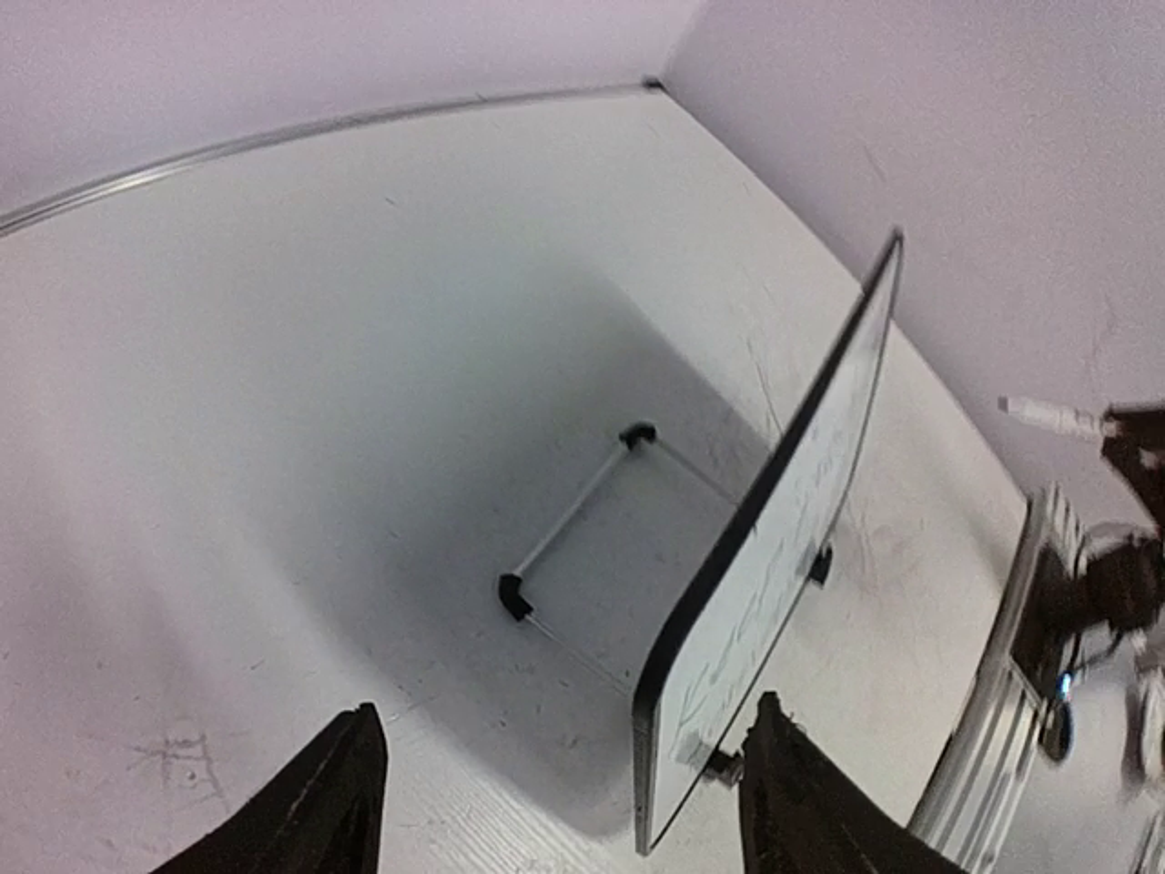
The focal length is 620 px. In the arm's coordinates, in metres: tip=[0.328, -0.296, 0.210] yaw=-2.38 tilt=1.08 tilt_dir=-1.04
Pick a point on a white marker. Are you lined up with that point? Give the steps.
White marker: at (1074, 423)
Going straight down, the gripper lands at: (394, 765)
Error right in the picture ~ 0.246 m
Error up in the picture ~ 0.115 m
Picture right, in the arm's axes = (cos(yaw), sin(yaw)) = (cos(-2.38), sin(-2.38)) = (-0.724, -0.690)
Picture up, in the arm's axes = (-sin(yaw), cos(yaw)) = (0.690, -0.724)
Move = error right * picture right + error up * picture up = 0.246 * (-0.724, -0.690) + 0.115 * (0.690, -0.724) = (-0.099, -0.253) m
Target = tip + move = (0.328, -0.296) + (-0.099, -0.253) = (0.229, -0.549) m
Distance to move = sqrt((-0.099)**2 + (-0.253)**2) = 0.272 m
Lined up (within 0.02 m)? 0.272 >= 0.02, so no
